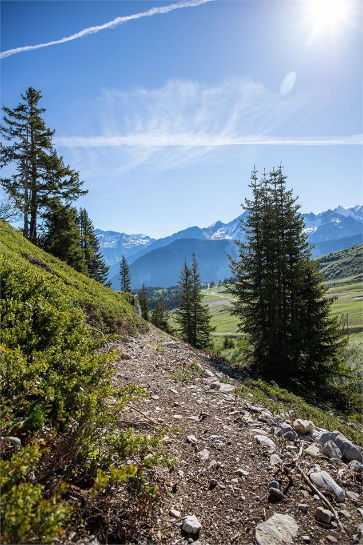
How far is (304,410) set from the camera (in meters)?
9.18

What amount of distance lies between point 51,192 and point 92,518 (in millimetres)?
29528

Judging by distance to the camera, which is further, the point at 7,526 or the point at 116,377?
the point at 116,377

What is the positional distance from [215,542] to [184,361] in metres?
7.52

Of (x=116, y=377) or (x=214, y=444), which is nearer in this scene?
(x=214, y=444)

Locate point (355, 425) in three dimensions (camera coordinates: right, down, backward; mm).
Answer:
(6789, 5966, -9984)

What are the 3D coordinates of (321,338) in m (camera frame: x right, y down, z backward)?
(10.00, 4.70, -18.31)

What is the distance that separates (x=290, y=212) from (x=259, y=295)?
6.62 metres

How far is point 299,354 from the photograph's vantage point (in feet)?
59.0

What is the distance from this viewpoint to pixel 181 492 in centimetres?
365

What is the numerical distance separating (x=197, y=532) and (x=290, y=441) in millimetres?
3066

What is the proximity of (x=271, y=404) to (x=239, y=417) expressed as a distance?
227 centimetres

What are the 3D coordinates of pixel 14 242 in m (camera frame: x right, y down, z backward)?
(-10.64, -1.93, -16.34)

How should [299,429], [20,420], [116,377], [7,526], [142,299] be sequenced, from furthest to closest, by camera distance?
1. [142,299]
2. [116,377]
3. [299,429]
4. [20,420]
5. [7,526]

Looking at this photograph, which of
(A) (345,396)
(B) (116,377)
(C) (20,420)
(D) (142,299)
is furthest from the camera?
(D) (142,299)

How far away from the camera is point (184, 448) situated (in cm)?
466

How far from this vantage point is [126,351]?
1034 cm

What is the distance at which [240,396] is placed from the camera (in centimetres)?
777

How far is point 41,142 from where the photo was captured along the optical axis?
25172 mm

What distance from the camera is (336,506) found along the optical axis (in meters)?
3.60

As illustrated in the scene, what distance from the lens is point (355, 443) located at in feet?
21.6

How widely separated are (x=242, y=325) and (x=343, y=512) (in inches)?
665

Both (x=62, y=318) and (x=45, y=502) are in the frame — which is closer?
(x=45, y=502)
